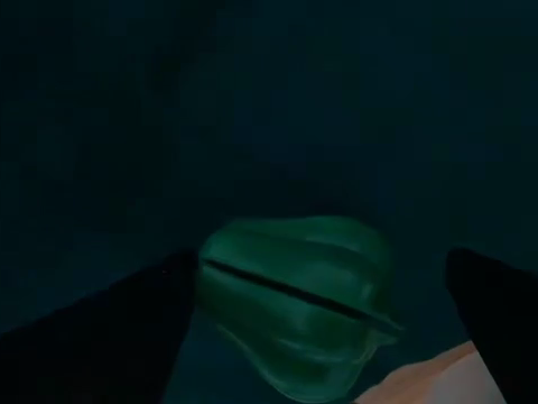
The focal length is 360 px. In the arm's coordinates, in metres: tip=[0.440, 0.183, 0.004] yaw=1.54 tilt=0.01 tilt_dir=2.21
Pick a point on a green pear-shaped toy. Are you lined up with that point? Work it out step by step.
Green pear-shaped toy: pixel (308, 346)
Where the gripper would land: (323, 268)
Gap right in the picture ≈ -0.006 m
Gap up in the picture ≈ -0.005 m
Picture right, in the arm's axes = (cos(yaw), sin(yaw)) = (cos(1.54), sin(1.54)) = (0.031, 1.000)
Picture up, in the arm's axes = (-sin(yaw), cos(yaw)) = (-1.000, 0.031)
Move = gap right × picture right + gap up × picture up = -0.006 × (0.031, 1.000) + (-0.005) × (-1.000, 0.031) = (0.005, -0.006) m
Goal = tip + move = (0.440, 0.183) + (0.005, -0.006) = (0.445, 0.177) m
Length of the move = √(0.005² + (-0.006)²) = 0.008 m
Lined up (within 0.02 m)? 0.008 < 0.02, so yes
